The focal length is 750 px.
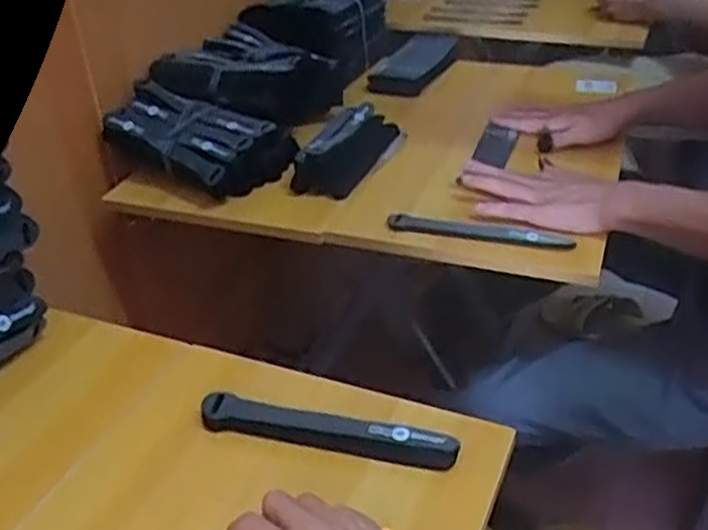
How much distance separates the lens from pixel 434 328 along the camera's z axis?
1.428m

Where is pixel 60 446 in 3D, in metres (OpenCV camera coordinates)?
(-0.246, 0.153, 0.631)

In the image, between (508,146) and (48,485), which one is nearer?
(48,485)

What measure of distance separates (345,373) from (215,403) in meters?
0.840

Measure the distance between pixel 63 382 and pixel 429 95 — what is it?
63.9cm

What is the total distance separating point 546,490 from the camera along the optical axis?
1200 millimetres

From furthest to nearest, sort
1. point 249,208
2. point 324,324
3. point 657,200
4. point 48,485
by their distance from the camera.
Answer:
point 324,324
point 249,208
point 657,200
point 48,485

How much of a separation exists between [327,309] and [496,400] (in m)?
0.567

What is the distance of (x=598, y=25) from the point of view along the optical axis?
1.397m

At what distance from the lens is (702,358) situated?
3.012ft

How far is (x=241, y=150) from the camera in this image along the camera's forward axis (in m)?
0.870

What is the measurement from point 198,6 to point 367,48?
0.295 metres

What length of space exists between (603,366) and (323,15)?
2.155 feet

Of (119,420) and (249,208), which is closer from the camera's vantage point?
(119,420)

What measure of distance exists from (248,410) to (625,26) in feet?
3.661

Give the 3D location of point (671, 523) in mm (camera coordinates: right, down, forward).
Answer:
(499, 407, 1186)

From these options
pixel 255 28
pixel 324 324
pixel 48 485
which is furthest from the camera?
pixel 324 324

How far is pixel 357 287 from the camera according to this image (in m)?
1.312

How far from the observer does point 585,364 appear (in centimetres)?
80.9

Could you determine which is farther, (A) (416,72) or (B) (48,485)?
(A) (416,72)

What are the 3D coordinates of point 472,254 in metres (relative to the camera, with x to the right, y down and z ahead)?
(0.126, -0.011, 0.800)

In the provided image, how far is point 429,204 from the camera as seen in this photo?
0.868 metres

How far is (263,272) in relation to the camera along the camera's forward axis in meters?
1.316
